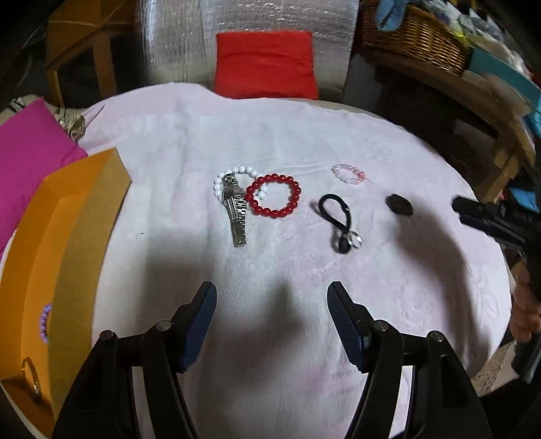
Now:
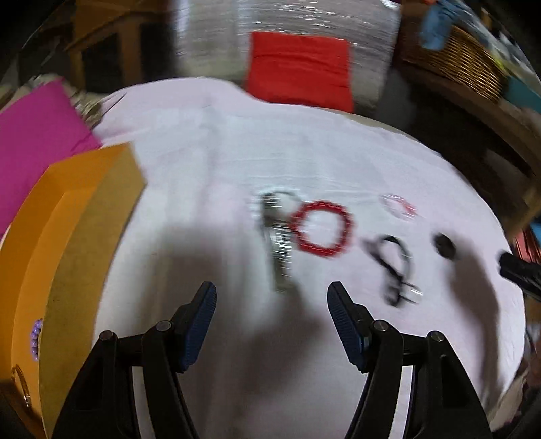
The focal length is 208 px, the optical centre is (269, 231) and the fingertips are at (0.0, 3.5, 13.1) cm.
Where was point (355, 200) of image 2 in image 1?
[306, 172]
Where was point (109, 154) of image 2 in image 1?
[98, 160]
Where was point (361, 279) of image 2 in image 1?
[309, 233]
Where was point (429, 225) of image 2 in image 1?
[382, 188]
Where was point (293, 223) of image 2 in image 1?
[249, 194]
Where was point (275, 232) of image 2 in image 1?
[233, 203]
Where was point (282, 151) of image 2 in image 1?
[245, 140]
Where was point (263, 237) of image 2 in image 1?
[224, 208]
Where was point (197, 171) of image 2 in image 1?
[173, 166]
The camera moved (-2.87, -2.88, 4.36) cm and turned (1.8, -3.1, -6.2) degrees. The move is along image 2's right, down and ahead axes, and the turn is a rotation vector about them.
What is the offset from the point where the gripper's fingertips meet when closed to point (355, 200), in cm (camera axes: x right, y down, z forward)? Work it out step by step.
Same point in image 1: (306, 172)
Lens distortion: too large to triangulate
Depth by eye ≈ 22.9 cm
Right of the camera ≈ 10.2 cm
Down from the camera ≈ -3.7 cm
Offset = (right, down, depth) - fingertips = (10.2, -3.7, 22.9) - (0.0, 3.5, 13.1) = (10.2, -7.2, 9.8) cm
Between the fingers? no
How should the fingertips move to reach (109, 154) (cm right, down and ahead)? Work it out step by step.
Same point in image 1: (98, 160)
Lens distortion: too large to triangulate
Depth by eye ≈ 18.5 cm
Right of the camera ≈ -19.7 cm
Down from the camera ≈ -9.5 cm
Offset = (right, down, depth) - fingertips = (-19.7, -9.5, 18.5) - (0.0, 3.5, 13.1) = (-19.7, -13.0, 5.4) cm
Between the fingers? no
